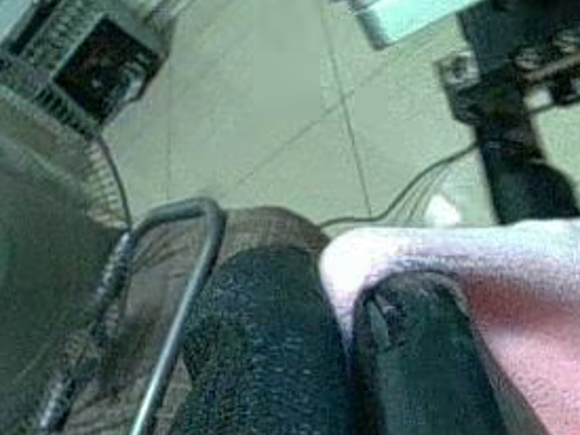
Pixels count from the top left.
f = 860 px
d_depth(pixel [20, 77], pixel [211, 317])	0.861 metres.
d_depth(pixel [7, 357], pixel [252, 408])	0.800 metres.
d_depth(pixel [524, 357], pixel [315, 351])	0.025 metres.
dist pixel [20, 77] to pixel [524, 357]	0.921 metres.
